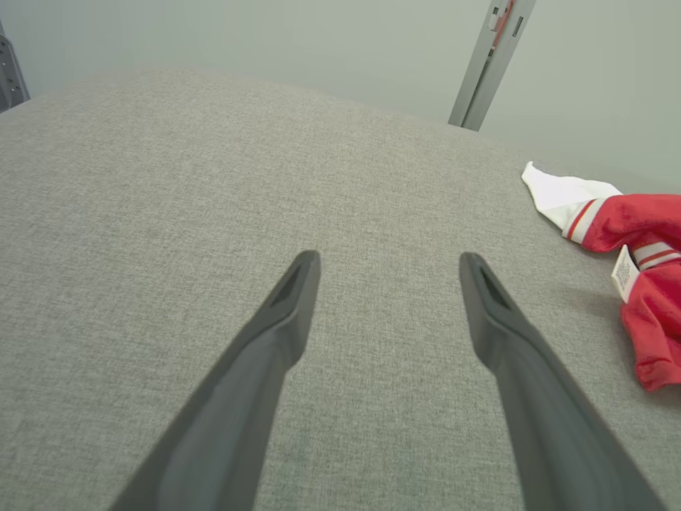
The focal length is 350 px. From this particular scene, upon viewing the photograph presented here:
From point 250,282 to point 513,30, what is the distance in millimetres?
730

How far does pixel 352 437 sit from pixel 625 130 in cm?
91.9

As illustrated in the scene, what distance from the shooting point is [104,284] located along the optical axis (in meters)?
0.193

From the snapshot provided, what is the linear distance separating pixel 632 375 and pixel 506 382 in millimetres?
202

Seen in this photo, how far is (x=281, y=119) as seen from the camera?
1.155 ft

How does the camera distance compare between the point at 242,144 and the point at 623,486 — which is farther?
the point at 242,144

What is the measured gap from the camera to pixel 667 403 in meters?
0.189

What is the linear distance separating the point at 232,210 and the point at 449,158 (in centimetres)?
22.7

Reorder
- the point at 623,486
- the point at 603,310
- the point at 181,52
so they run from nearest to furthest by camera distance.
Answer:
the point at 623,486 < the point at 603,310 < the point at 181,52

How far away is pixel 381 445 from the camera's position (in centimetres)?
16.2

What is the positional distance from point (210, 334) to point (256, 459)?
0.124m

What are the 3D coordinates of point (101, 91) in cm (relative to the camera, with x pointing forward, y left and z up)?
(35.7, 23.6, 16.3)

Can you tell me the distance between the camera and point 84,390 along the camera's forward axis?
16.2 centimetres

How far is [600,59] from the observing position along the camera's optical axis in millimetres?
624

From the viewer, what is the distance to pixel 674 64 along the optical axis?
0.605m

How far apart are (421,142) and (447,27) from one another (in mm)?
429

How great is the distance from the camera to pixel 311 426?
0.164 meters

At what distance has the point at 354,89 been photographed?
2.417ft

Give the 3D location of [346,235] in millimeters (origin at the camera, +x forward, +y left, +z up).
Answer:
(240, -5, 14)

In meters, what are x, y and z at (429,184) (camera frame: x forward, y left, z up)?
(0.304, -0.080, 0.064)

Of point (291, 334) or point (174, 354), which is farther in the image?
point (174, 354)

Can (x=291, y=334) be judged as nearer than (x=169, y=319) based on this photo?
Yes

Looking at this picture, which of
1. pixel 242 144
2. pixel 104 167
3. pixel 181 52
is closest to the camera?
pixel 104 167
